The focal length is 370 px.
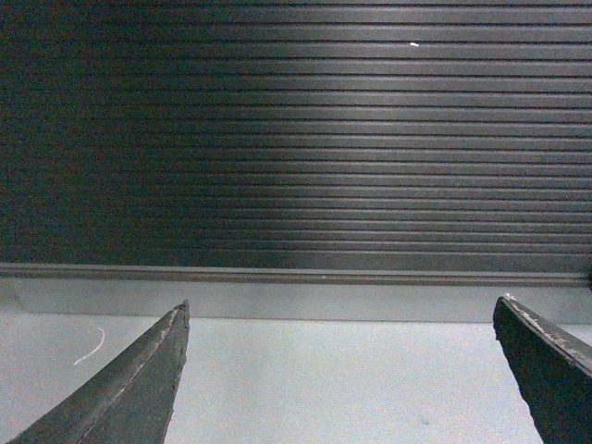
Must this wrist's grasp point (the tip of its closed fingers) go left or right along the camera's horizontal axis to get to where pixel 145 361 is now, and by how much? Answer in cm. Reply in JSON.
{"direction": "left", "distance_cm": 4.2}

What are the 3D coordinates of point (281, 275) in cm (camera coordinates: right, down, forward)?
(-4.3, 9.1, 73.3)

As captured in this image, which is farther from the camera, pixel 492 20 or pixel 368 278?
pixel 368 278

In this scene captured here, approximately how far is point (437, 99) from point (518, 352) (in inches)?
21.83

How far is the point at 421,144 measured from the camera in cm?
60.1

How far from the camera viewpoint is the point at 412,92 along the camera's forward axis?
56.6cm

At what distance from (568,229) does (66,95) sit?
2.894 ft

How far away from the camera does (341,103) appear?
0.575 meters

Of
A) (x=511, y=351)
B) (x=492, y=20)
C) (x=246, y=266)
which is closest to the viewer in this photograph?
(x=511, y=351)

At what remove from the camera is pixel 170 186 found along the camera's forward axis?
0.644 metres

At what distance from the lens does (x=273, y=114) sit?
1.917 feet

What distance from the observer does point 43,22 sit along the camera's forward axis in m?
0.533

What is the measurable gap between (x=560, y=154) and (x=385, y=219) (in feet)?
0.982

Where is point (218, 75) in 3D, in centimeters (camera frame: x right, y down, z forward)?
(-12.8, -23.4, 56.1)

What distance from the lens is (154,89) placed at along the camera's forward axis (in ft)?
1.875

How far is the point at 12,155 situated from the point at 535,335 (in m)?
0.790

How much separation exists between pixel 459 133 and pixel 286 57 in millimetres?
296

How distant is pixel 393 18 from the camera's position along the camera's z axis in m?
0.519

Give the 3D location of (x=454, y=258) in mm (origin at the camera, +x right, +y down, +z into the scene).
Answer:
(286, 55, 701)

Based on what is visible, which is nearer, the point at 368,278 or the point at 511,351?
the point at 511,351

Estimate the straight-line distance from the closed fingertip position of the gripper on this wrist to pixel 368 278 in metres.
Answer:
0.644

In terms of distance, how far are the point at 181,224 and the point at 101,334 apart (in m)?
0.322

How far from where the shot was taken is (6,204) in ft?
2.222

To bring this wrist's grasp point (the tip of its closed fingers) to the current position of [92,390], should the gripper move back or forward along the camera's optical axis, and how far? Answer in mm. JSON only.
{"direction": "back", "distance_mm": 31}

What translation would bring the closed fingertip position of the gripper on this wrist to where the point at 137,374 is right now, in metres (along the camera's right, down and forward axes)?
(-0.042, 0.006, -0.027)

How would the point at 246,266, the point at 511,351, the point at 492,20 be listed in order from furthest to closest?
1. the point at 246,266
2. the point at 492,20
3. the point at 511,351
